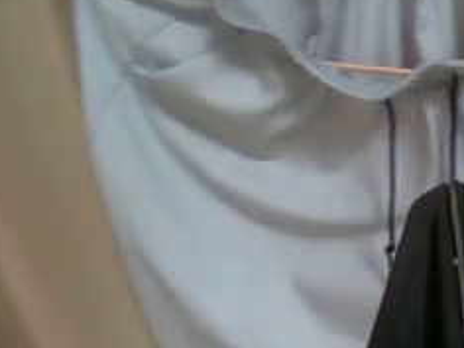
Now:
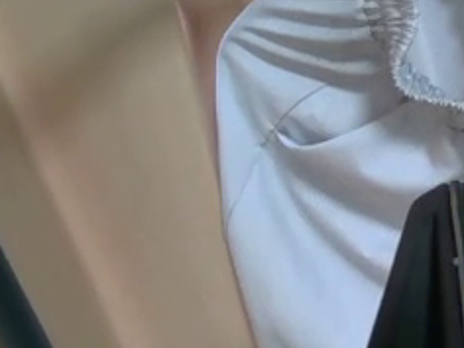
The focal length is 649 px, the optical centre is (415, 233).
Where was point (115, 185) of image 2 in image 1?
out of view
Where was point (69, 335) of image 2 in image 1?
out of view
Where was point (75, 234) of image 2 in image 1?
out of view
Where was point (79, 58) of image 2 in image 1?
out of view
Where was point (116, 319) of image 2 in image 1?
out of view
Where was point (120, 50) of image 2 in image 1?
out of view
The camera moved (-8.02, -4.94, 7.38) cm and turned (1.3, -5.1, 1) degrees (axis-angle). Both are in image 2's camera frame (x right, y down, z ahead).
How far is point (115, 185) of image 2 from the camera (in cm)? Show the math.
In image 1: out of view, so can't triangulate
Depth ≈ 50.0 cm
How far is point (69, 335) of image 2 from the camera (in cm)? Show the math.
In image 1: out of view, so can't triangulate
Depth ≈ 54.6 cm
